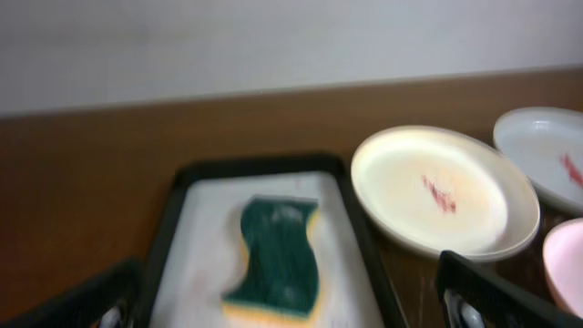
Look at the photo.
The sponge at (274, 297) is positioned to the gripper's left.
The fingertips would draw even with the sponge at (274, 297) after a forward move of 8.0 cm.
